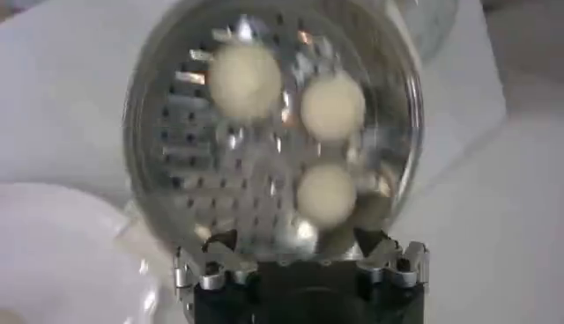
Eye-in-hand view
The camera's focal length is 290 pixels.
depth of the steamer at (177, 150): 11.7 inches
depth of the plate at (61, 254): 15.9 inches
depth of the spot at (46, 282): 15.9 inches
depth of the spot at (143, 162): 9.7 inches
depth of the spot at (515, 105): 29.0 inches
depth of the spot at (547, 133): 24.1 inches
